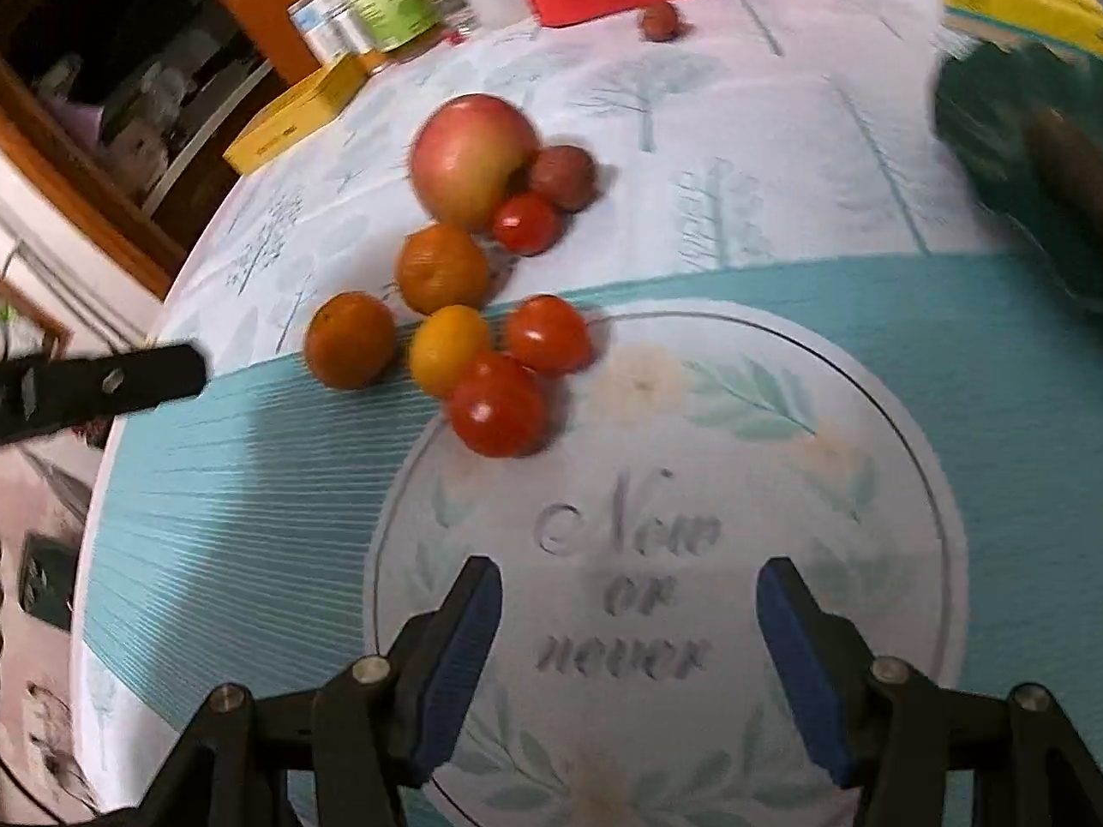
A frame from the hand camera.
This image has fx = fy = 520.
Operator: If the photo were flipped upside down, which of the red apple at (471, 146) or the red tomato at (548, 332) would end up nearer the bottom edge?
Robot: the red apple
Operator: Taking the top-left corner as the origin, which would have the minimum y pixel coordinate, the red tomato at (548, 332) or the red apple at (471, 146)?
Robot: the red apple
